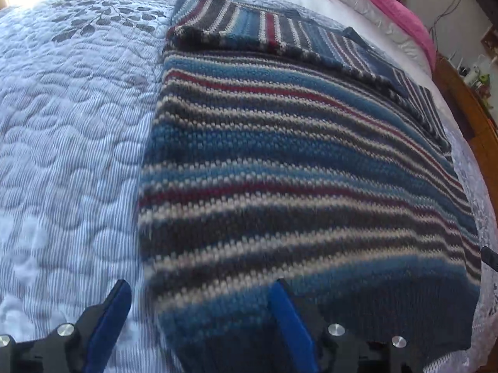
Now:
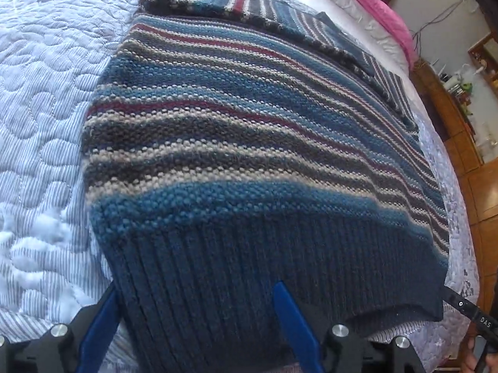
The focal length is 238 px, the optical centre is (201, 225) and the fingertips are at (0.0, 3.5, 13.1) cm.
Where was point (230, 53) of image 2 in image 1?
[277, 104]
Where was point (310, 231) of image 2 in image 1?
[360, 308]
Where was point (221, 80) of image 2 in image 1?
[274, 146]
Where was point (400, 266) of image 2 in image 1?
[434, 312]
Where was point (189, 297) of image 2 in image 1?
out of view
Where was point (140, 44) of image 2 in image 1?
[181, 103]
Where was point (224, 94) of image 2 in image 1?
[280, 166]
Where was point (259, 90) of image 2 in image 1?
[311, 152]
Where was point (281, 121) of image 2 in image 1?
[335, 189]
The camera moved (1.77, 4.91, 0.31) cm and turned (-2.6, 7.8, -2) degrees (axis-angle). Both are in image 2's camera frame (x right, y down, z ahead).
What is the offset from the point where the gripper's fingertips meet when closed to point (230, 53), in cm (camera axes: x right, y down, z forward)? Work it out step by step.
Match in image 1: (277, 104)
Lens distortion: too large to triangulate
Depth by eye ≈ 17.8 cm
Right of the camera ≈ 2.7 cm
Down from the camera ≈ -16.0 cm
From the fingertips = (right, down, depth) - fingertips = (2.7, -16.0, 17.8) - (0.0, 3.5, 13.1) = (2.7, -19.5, 4.7) cm
Between the fingers? no
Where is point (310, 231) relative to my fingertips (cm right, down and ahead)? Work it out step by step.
Match in image 1: (360, 308)
Lens distortion: too large to triangulate
Depth by eye ≈ 13.7 cm
Right of the camera ≈ 6.8 cm
Down from the camera ≈ 0.4 cm
From the fingertips = (right, down, depth) - fingertips = (6.8, 0.4, 13.7) - (0.0, 3.5, 13.1) = (6.8, -3.1, 0.6) cm
Between the fingers? no
